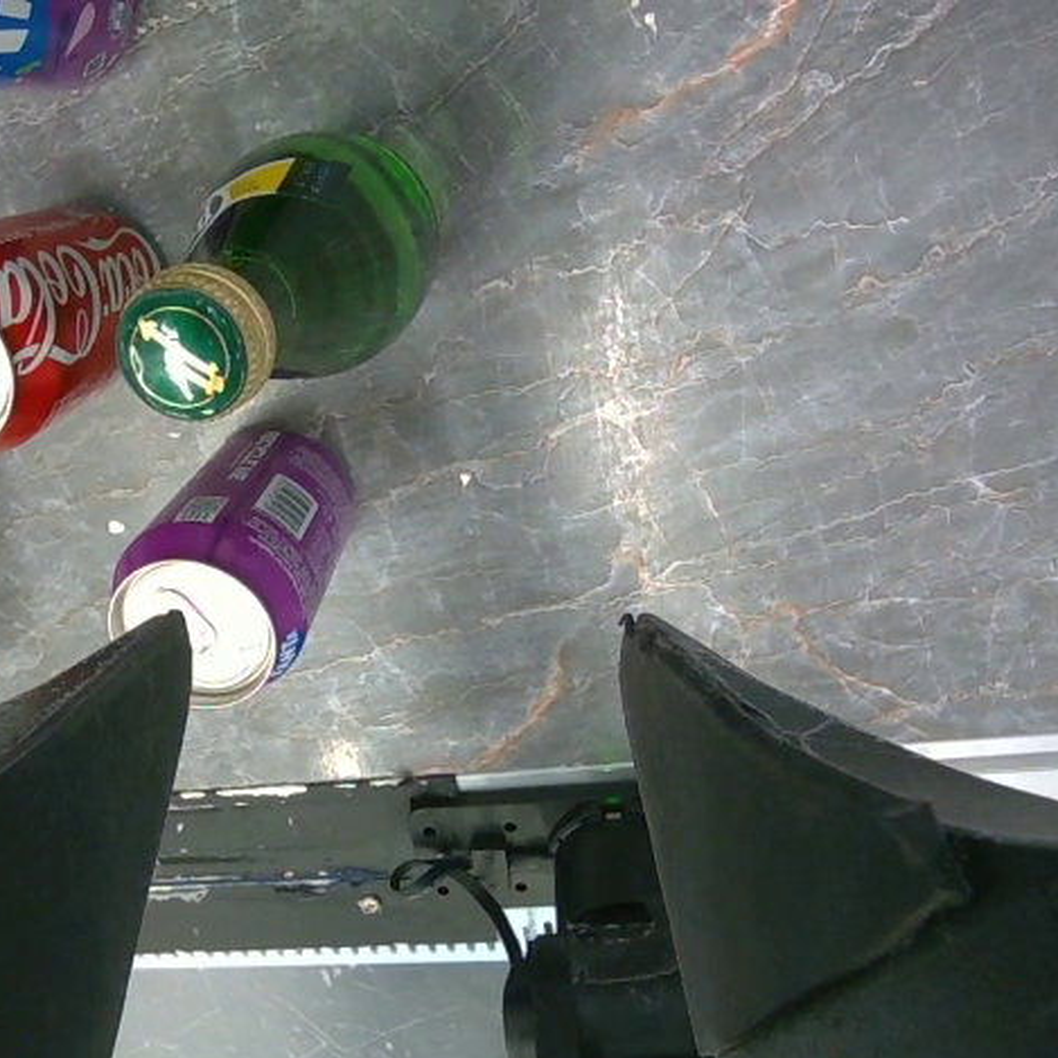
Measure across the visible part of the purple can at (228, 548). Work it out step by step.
Real size ≈ 6.0 cm
Endpoints: (172, 501), (312, 618)
Size in the image = √((312 − 172)² + (618 − 501)²) = 182 px
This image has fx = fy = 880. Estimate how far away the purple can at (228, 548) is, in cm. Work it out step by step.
Distance from the camera = focal length × real size ÷ size in the image = 880 × 6.0 ÷ 182 = 29.0 cm
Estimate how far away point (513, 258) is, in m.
0.323
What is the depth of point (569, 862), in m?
0.405
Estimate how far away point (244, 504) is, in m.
0.289
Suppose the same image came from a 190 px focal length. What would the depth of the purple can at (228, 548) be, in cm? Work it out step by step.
Distance from the camera = focal length × real size ÷ size in the image = 190 × 6.0 ÷ 182 = 6.3 cm
